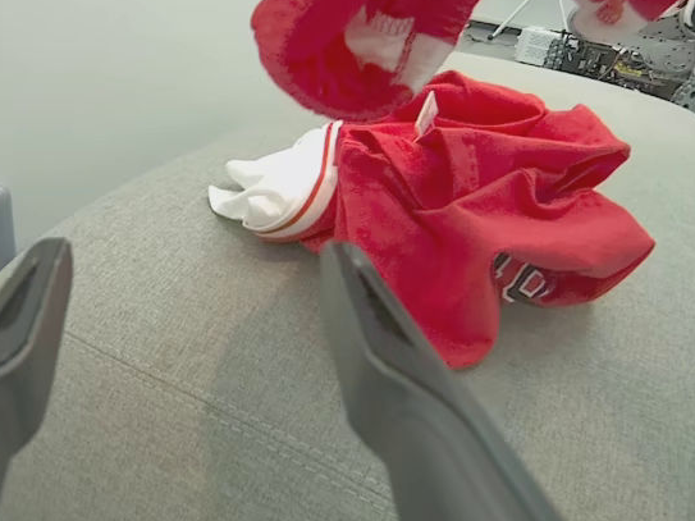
Looking at this photo, would you say the spot at pixel <282, 472> is nearer to the camera than the spot at pixel <380, 238>?

yep

Give the depth of the spot at pixel <359, 215> relative to the camera. No need to be exact.

0.35 m

what is distance of the spot at pixel <382, 195> to the camera
No need to be exact.

0.36 m

Is it the case that the spot at pixel <585, 318> lies farther from the camera than the spot at pixel <33, 489>?

yep

